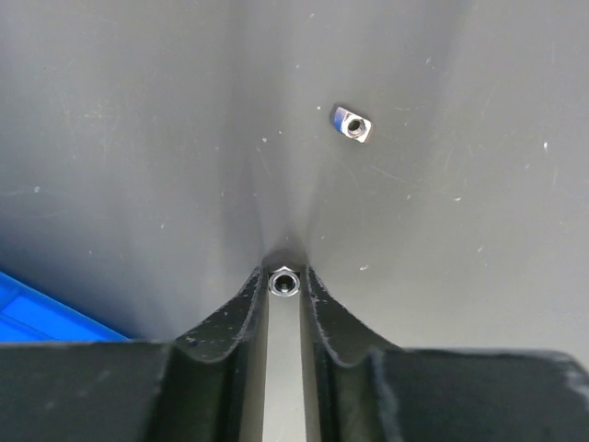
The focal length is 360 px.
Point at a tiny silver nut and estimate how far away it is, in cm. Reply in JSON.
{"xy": [354, 126], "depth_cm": 12.4}
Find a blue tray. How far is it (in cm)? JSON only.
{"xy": [31, 317], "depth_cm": 14.2}
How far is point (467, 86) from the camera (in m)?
0.118
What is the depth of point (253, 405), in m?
0.072
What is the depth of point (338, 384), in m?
0.046
